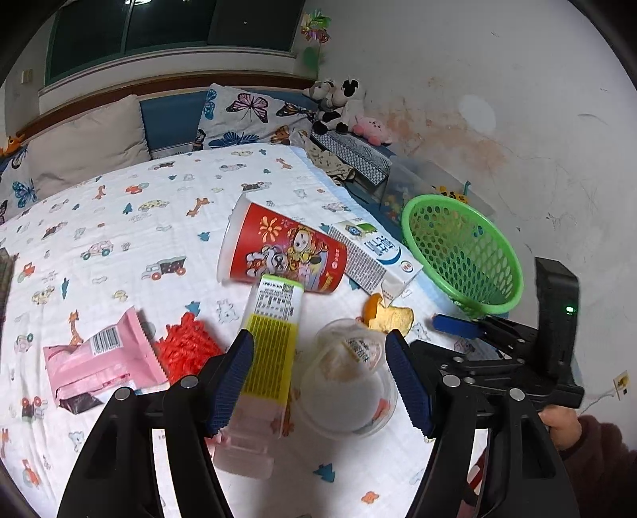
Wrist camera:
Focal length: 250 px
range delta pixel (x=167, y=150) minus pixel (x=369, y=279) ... 62.6 centimetres
